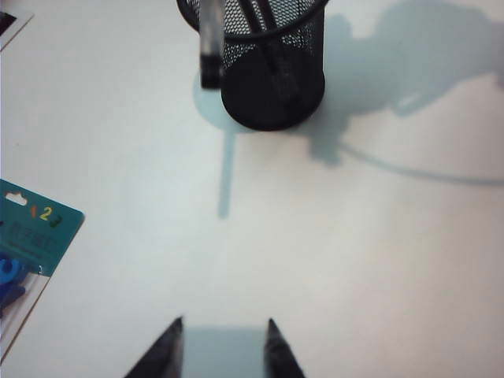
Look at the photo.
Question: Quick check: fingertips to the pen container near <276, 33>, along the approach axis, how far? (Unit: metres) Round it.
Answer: About 0.14 m.

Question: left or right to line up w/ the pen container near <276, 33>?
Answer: Right.

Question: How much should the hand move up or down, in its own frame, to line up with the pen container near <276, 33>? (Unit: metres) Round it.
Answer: 0.06 m up.

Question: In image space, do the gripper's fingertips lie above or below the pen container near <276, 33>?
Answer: Below.

